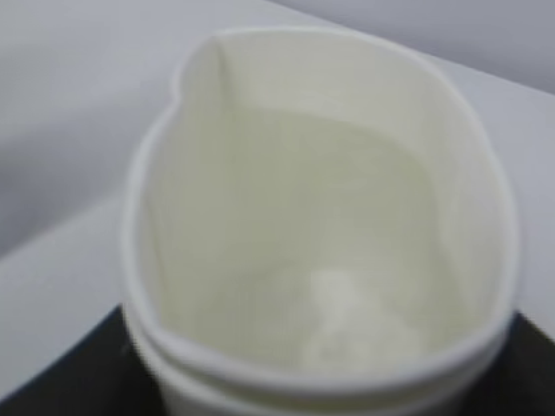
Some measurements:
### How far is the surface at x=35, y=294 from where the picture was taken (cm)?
Roughly 22.4 centimeters.

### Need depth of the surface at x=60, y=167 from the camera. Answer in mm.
That's 281 millimeters.

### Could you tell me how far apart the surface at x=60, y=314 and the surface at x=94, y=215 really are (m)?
The distance is about 0.049 meters.

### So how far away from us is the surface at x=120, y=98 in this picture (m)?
I'd estimate 0.326 meters.

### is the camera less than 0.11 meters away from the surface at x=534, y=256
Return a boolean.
False

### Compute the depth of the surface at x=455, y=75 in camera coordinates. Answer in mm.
337 millimeters from the camera.

